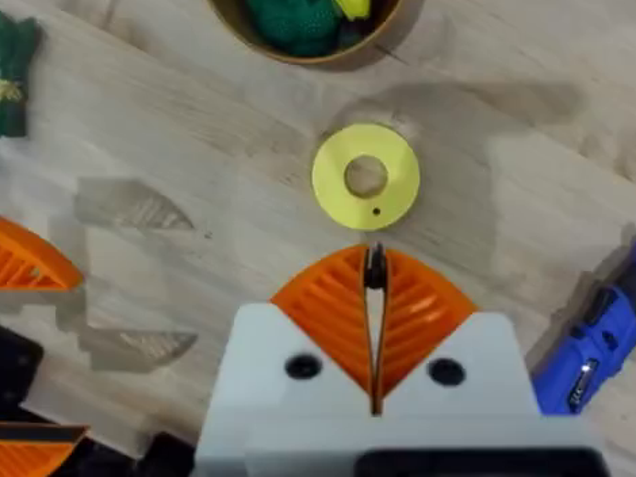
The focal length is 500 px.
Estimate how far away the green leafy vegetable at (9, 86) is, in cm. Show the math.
Real span ≈ 9.2 cm
Edge pixels: (6, 136), (14, 18)
Span in pixels = sqrt((14 - 6)^2 + (136 - 18)^2) = 118 px
Distance from the camera = focal length * real span / span in pixels = 500 * 9.2 / 118 = 39.0 cm
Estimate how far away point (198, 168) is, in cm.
42.5
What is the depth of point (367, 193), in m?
0.424
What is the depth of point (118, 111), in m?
0.416
